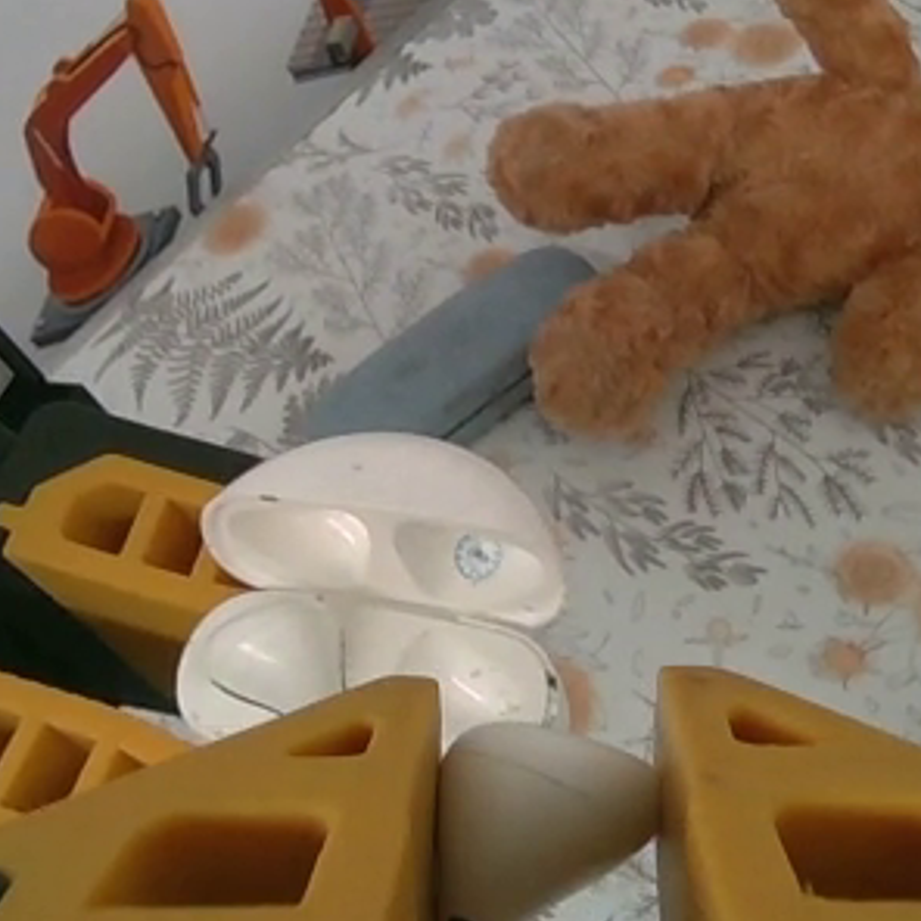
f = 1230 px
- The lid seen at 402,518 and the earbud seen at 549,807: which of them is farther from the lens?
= lid
